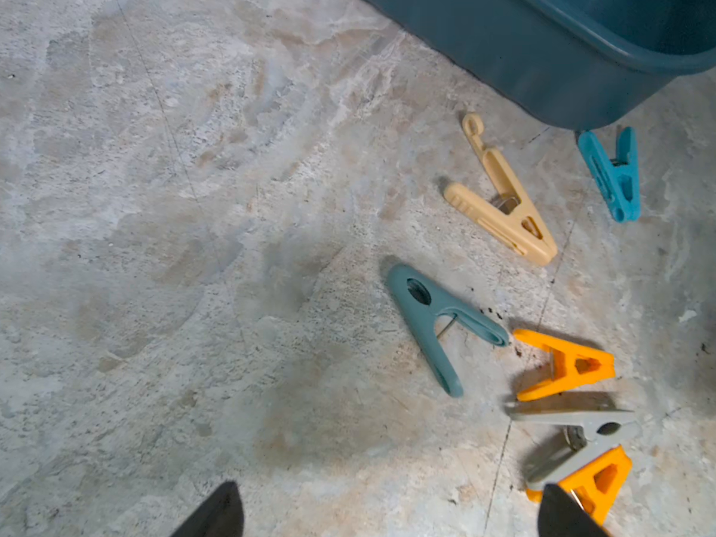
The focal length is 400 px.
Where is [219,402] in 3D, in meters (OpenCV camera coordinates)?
(-0.055, 0.051, 0.168)

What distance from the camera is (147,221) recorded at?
183mm

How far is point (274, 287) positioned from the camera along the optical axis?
7.09 inches

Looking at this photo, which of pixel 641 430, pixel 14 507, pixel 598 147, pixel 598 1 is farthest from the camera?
pixel 598 1

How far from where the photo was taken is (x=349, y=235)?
0.616 ft

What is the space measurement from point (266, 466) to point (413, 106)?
17.1 centimetres

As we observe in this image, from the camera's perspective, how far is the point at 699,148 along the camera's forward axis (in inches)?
8.40

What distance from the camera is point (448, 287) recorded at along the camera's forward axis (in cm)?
18.6

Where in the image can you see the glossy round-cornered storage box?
(476, 13)

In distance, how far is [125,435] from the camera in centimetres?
16.3

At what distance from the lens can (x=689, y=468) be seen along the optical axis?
0.17 metres

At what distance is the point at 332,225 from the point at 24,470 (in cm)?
14.5

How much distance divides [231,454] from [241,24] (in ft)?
0.62

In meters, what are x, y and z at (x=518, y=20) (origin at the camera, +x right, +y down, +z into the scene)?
(0.067, -0.096, 0.161)

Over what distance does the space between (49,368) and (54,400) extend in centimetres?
1.2

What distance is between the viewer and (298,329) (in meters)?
0.18

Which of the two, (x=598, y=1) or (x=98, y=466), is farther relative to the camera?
(x=598, y=1)
